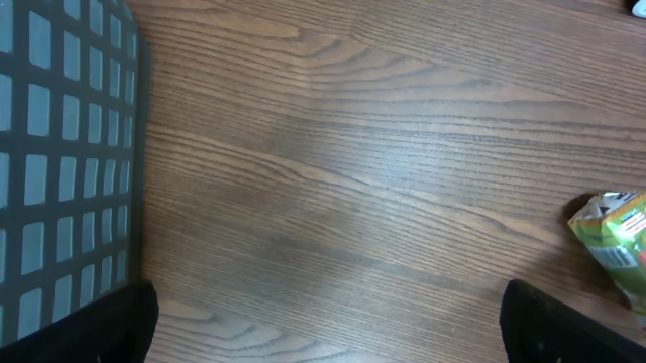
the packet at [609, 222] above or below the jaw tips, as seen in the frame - Above
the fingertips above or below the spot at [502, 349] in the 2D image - Above
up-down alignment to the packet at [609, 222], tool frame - Down: 72 millimetres
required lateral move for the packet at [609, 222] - Right
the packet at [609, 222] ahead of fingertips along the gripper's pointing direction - 152 millimetres
